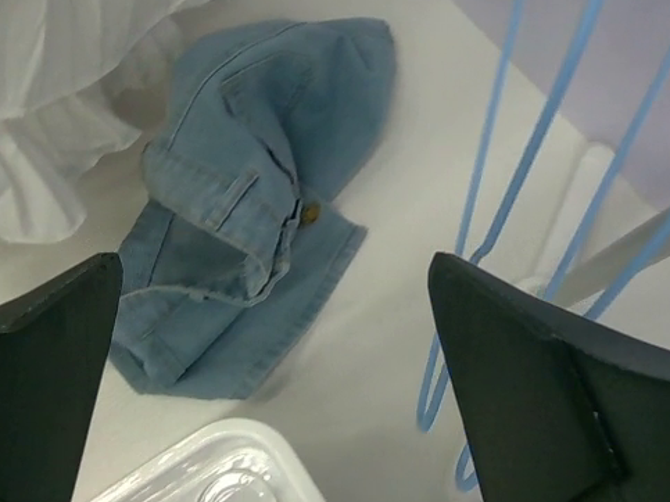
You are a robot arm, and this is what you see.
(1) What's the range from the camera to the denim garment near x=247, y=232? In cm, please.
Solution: Approx. 41.4 cm
